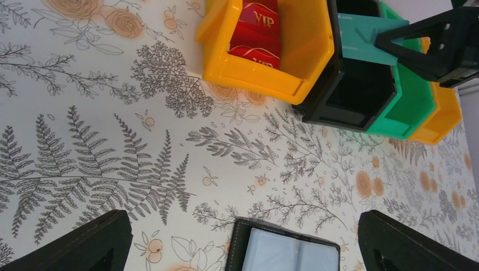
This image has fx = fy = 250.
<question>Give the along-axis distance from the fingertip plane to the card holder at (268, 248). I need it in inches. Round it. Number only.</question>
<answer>4</answer>
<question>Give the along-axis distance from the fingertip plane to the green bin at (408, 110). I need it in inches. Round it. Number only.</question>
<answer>12</answer>
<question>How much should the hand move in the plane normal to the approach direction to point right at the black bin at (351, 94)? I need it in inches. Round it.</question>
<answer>right: 6 and down: 1</answer>
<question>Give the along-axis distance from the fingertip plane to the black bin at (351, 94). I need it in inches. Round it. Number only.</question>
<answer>11</answer>
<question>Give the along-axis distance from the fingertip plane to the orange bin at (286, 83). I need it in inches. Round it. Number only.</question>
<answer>7</answer>
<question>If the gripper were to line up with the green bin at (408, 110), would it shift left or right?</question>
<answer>right</answer>
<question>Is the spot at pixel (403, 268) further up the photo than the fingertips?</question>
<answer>no</answer>
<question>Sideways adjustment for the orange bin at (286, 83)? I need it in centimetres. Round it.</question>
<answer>right: 4</answer>
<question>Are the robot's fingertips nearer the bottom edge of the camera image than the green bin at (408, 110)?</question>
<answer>yes</answer>
